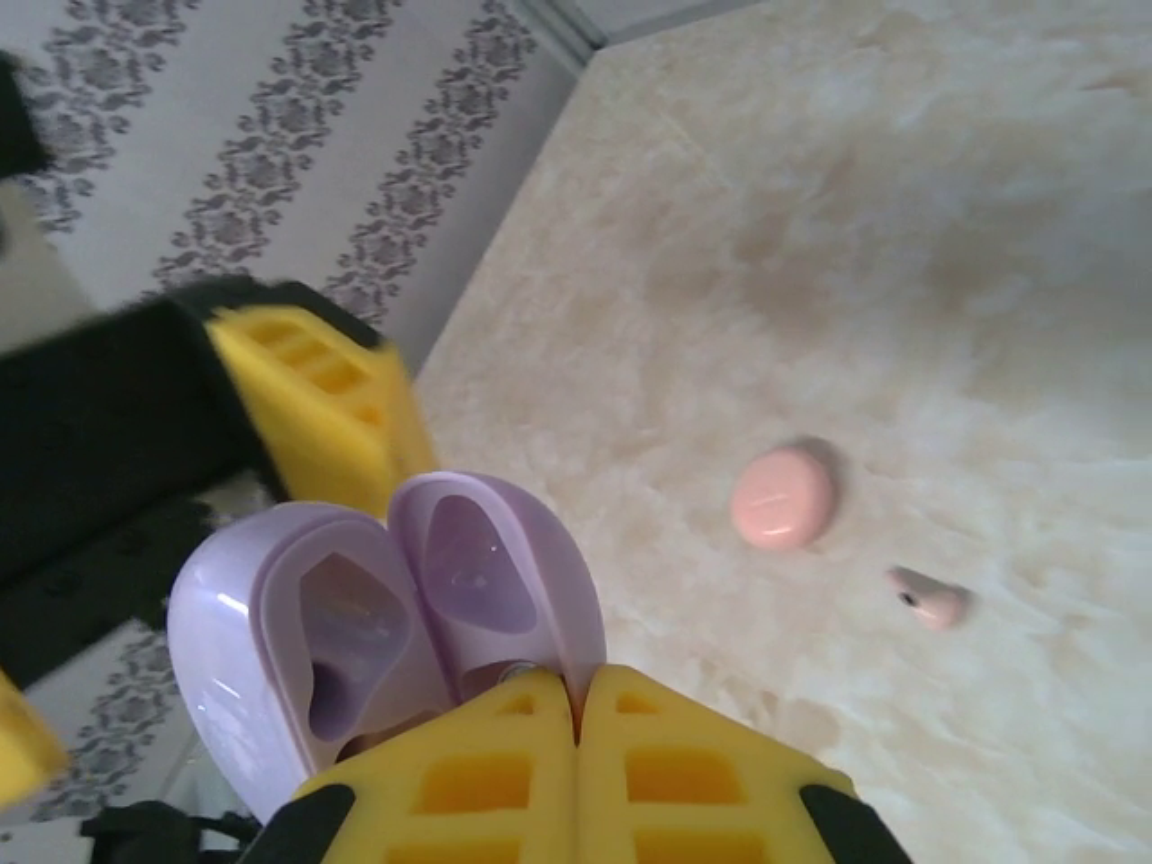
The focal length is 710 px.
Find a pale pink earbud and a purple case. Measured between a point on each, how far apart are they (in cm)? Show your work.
Pale pink earbud: pixel (933, 602), depth ≈ 26.6 cm
Purple case: pixel (330, 629), depth ≈ 9.2 cm
Difference in the image plane ≈ 17.1 cm
Depth difference = 26.6 − 9.2 = 17.4 cm
Straight-line distance = √(difference in the image plane² + depth difference²) = √(17.1² + 17.4²) = 24.4 cm
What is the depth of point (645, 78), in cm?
61.7
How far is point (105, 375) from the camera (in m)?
0.151
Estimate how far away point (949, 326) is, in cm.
31.7
